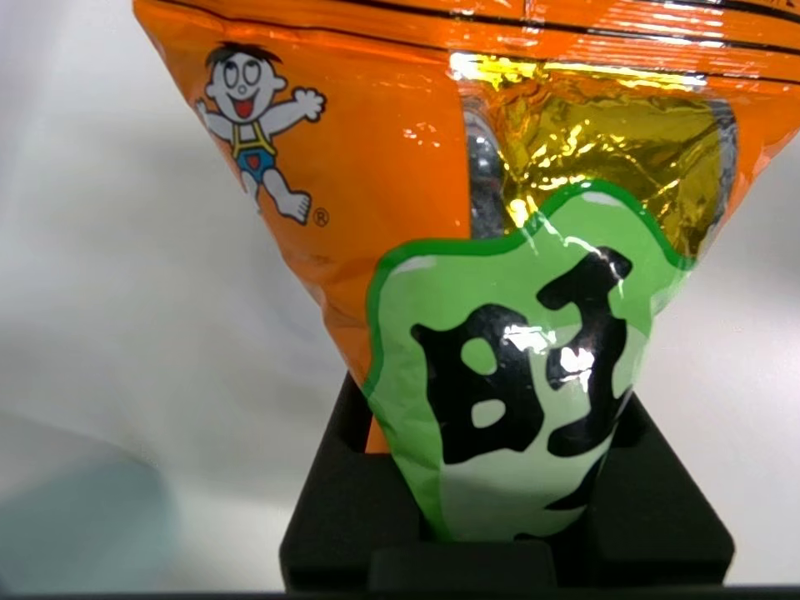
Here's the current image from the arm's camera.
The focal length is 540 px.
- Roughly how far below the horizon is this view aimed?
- ~81°
